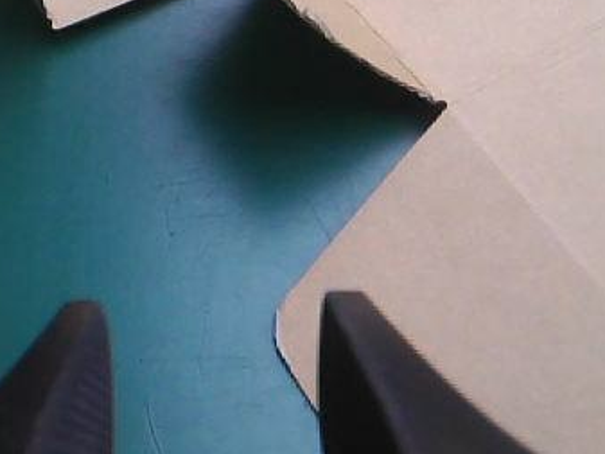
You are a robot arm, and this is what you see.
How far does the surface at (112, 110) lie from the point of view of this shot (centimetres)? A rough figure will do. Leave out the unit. 31
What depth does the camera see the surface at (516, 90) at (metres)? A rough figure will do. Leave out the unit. 0.33
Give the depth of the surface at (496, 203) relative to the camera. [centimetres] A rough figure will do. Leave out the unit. 31
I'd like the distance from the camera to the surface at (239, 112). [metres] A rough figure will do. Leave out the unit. 0.31
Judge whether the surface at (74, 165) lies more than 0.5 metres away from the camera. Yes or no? no
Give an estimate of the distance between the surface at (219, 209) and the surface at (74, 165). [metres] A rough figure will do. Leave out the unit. 0.05
